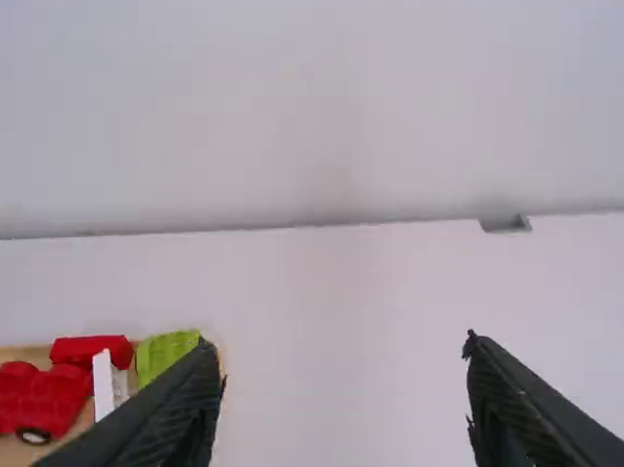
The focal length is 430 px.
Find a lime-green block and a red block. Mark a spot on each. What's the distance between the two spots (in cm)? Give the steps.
Lime-green block: at (165, 352), depth ≈ 39.9 cm
Red block: at (87, 349), depth ≈ 39.6 cm
Offset in the image plane ≈ 7.1 cm
Depth offset = 39.9 - 39.6 = 0.3 cm
Distance = √(offset in the image plane² + depth offset²) = √(7.1² + 0.3²) = 7.1 cm
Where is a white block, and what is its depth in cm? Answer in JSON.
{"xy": [107, 384], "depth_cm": 36.0}
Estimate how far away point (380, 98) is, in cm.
50.2
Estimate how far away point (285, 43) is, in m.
0.456
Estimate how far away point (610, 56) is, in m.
0.488
